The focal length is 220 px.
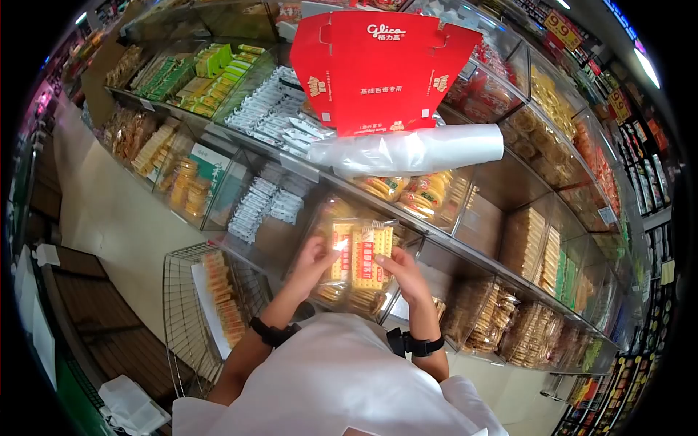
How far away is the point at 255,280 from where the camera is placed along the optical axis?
0.846 m

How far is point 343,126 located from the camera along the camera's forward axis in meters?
0.405

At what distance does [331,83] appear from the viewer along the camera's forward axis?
0.318m

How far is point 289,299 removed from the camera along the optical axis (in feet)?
1.161

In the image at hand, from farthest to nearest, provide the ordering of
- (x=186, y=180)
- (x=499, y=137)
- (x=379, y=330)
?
(x=186, y=180), (x=379, y=330), (x=499, y=137)

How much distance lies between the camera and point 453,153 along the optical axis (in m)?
0.379

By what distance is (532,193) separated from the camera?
1.795ft

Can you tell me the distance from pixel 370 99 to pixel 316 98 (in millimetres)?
94

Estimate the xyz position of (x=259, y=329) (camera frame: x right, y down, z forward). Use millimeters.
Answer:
(-147, 178, 324)

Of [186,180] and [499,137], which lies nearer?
[499,137]

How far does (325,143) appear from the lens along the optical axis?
37.2 cm

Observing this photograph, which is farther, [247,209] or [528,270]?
[247,209]

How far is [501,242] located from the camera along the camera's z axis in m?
0.619

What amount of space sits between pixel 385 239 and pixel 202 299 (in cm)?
85.7

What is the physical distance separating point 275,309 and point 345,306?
313 mm

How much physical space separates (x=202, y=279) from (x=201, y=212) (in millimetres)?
307

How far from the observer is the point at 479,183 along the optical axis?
63.6 centimetres

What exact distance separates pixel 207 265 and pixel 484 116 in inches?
41.35

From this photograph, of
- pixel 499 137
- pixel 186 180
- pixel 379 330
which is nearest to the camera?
pixel 499 137

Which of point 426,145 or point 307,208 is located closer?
point 426,145

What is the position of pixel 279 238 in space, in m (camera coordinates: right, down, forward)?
(-0.247, 0.055, 0.783)

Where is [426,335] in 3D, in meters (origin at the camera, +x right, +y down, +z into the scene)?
(0.142, 0.204, 0.350)

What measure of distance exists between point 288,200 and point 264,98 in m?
0.373
